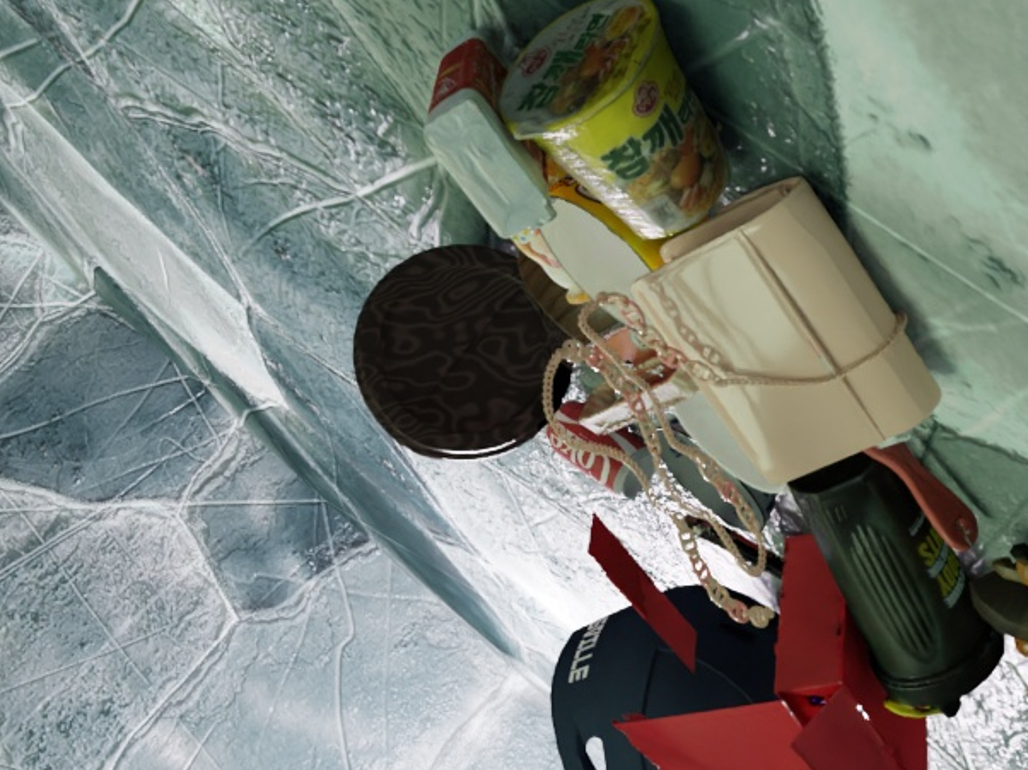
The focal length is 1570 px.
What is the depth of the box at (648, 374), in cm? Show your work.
Endpoints: (582, 408), (678, 362)
Actual span ≈ 7.3 cm
Span in the image = √((678 − 582)² + (408 − 362)²) = 106 px
Distance = focal length × actual span ÷ span in the image = 1570 × 7.3 ÷ 106 = 108.1 cm
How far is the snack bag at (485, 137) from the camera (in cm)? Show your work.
Endpoints: (447, 52), (521, 236)
Actual span ≈ 11.5 cm
Span in the image = √((521 − 447)² + (236 − 52)²) = 198 px
Distance = focal length × actual span ÷ span in the image = 1570 × 11.5 ÷ 198 = 91.2 cm
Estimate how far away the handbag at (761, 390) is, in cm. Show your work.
Endpoints: (738, 200), (965, 549)
Actual span ≈ 22.4 cm
Span in the image = √((965 − 738)² + (549 − 200)²) = 416 px
Distance = focal length × actual span ÷ span in the image = 1570 × 22.4 ÷ 416 = 84.5 cm
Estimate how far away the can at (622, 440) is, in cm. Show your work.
Endpoints: (548, 427), (641, 481)
Actual span ≈ 9.5 cm
Span in the image = √((641 − 548)² + (481 − 427)²) = 108 px
Distance = focal length × actual span ÷ span in the image = 1570 × 9.5 ÷ 108 = 138.1 cm
